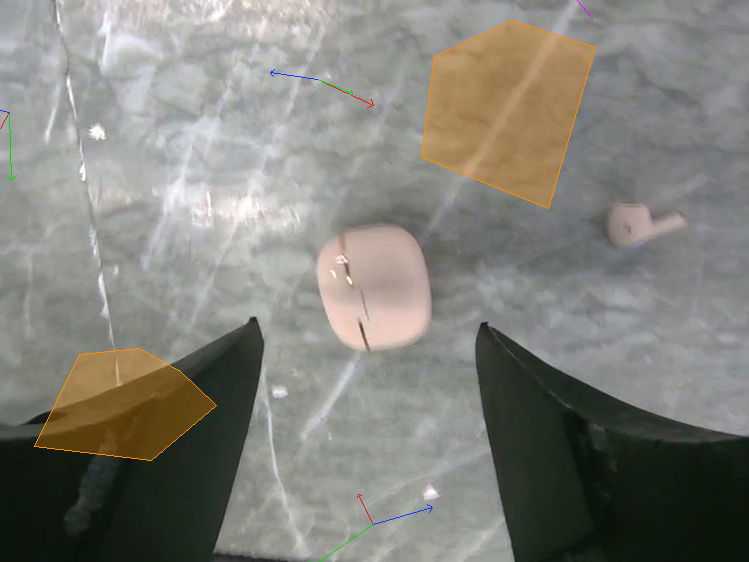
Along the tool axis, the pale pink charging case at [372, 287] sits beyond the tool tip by 3 cm.
